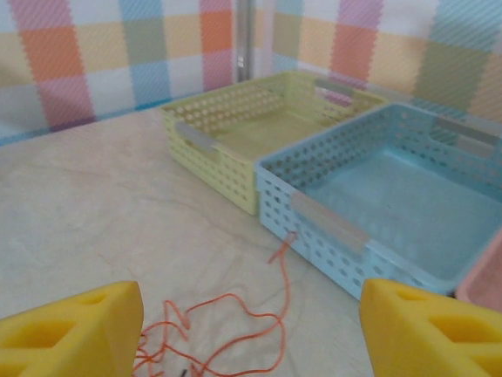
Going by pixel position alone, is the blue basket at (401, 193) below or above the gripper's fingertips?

above

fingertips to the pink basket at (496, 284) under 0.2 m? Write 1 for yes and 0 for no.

0

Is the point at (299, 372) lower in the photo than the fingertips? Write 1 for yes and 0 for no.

1

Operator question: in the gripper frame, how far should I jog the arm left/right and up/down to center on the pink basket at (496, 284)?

right by 0.239 m, down by 0.171 m

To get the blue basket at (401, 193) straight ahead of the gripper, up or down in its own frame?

down

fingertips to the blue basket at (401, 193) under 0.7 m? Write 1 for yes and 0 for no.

1

